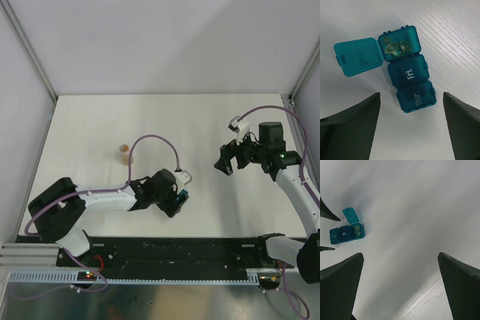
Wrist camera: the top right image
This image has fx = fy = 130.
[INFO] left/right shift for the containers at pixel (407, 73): left by 0.4 cm
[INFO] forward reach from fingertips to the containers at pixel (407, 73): 1.0 cm
